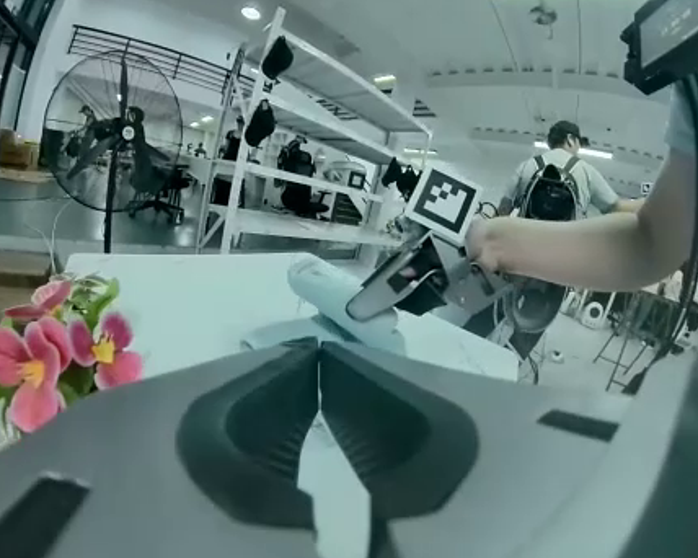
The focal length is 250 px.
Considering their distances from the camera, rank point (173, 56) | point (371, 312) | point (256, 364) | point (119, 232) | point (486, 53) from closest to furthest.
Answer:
1. point (256, 364)
2. point (371, 312)
3. point (119, 232)
4. point (486, 53)
5. point (173, 56)

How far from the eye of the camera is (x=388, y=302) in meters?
0.272

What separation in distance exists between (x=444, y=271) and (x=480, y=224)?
0.212 feet

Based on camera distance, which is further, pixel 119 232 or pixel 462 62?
pixel 462 62

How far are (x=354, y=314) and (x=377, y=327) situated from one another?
0.030 metres

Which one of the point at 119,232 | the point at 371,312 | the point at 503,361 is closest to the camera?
the point at 371,312

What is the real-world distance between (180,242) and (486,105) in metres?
4.457

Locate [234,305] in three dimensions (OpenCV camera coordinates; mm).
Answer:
(-204, 54, 420)

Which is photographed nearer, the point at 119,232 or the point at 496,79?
the point at 119,232

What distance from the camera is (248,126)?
1.059m

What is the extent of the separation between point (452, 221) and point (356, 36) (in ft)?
9.243

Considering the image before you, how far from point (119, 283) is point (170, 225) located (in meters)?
2.235

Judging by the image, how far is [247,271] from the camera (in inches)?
22.53

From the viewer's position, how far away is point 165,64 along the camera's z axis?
3.471 metres

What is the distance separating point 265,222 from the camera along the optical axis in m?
1.626

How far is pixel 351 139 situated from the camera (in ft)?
5.523

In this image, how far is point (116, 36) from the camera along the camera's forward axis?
89.86 inches

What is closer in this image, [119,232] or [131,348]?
[131,348]

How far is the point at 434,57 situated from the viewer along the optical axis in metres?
2.174

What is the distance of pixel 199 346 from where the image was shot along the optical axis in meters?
0.299

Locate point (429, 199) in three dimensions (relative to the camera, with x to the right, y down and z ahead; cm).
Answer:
(8.2, -7.6, 23.3)

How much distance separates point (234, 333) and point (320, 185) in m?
1.457

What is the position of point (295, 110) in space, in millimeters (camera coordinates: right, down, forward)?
(-301, -998, 1216)
